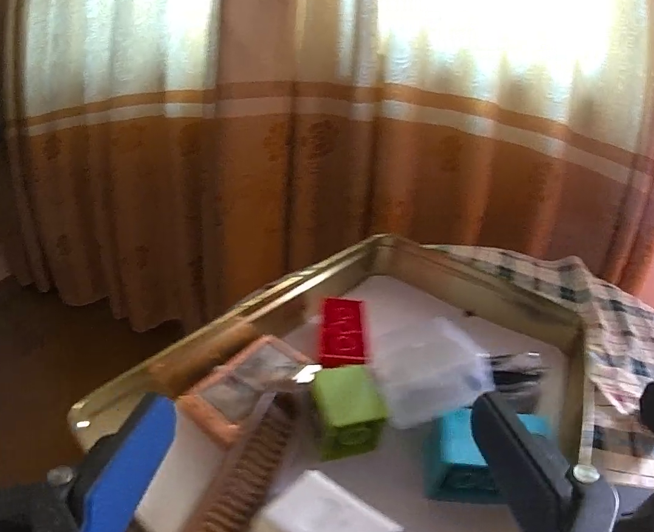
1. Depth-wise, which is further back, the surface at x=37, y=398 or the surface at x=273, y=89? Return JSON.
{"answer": "surface at x=37, y=398"}
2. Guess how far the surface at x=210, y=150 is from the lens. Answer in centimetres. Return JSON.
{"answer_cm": 66.5}
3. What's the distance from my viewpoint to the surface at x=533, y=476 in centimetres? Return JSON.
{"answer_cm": 6.5}
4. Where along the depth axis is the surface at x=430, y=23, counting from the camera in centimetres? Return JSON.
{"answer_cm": 55.7}
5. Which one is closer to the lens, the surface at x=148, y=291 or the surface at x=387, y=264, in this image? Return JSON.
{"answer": "surface at x=387, y=264"}
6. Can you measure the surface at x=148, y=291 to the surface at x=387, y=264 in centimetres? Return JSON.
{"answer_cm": 90.9}
